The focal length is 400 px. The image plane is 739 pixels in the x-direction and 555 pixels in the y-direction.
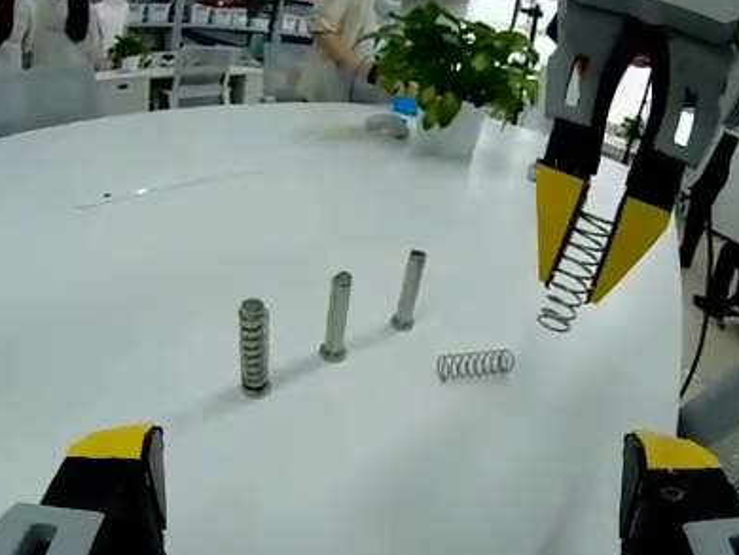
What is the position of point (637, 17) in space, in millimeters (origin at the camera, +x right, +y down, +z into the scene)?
(112, -110, 115)

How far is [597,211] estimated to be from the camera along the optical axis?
68.1cm

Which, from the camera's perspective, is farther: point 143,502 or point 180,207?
point 180,207

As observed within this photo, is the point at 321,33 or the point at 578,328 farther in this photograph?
the point at 321,33

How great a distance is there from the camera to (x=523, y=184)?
74.7 cm

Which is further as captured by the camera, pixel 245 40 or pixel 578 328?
pixel 245 40

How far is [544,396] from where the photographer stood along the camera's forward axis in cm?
24.1

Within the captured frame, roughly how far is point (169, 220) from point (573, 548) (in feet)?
1.425

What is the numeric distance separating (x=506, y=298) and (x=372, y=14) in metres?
1.549

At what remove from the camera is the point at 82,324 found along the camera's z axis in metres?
0.228

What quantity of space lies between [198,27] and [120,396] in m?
6.052

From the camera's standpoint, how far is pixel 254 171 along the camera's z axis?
0.554m

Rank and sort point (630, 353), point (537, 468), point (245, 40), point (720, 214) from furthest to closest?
point (245, 40) → point (720, 214) → point (630, 353) → point (537, 468)

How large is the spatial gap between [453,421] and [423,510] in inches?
2.51

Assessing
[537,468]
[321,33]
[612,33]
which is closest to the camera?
[612,33]

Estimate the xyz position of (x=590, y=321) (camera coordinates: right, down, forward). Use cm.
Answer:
(20.3, 4.3, 33.1)

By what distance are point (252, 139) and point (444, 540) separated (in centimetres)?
74.0

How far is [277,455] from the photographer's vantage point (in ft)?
0.603

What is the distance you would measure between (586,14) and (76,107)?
1245 mm

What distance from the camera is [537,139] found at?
1529mm

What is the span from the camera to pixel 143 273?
29.5 centimetres

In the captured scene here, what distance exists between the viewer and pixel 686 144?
0.381 feet

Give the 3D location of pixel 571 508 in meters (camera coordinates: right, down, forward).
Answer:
(0.103, 0.125, 0.167)
